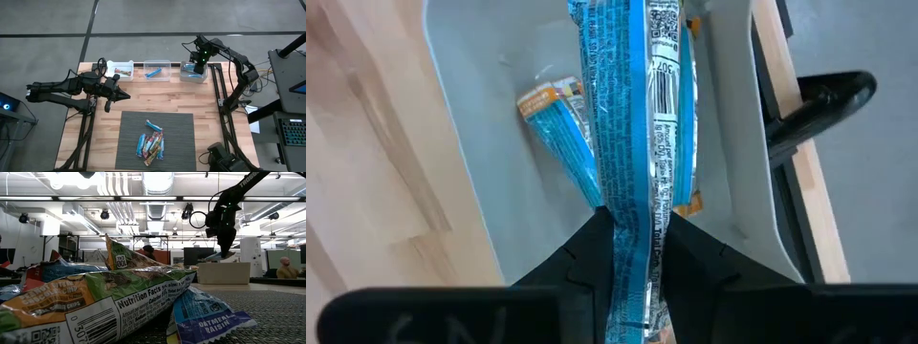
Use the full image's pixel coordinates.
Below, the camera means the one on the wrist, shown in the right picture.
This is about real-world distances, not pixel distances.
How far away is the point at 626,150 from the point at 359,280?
0.864 feet

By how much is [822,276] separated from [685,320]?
18.0 centimetres

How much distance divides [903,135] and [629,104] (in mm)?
1341

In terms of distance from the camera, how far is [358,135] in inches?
8.47

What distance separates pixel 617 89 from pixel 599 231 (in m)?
0.039

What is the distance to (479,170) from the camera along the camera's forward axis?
14.0 centimetres

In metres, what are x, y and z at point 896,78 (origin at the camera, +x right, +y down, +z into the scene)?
(0.917, -0.291, 0.984)

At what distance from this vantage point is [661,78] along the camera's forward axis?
0.088 meters

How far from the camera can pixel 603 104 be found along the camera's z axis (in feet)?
0.289

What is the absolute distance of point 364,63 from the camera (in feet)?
0.675

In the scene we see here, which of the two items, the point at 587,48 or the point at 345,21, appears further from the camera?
the point at 345,21

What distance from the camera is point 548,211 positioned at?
8.37 inches

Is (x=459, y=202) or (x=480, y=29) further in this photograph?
(x=459, y=202)

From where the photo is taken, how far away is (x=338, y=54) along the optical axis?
205 mm

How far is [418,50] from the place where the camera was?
203 millimetres

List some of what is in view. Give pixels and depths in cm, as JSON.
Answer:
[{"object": "grey bin", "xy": [498, 124], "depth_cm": 16.9}]

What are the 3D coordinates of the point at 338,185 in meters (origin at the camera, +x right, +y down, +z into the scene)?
(-0.195, 0.011, 0.222)

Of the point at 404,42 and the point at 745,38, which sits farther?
the point at 404,42
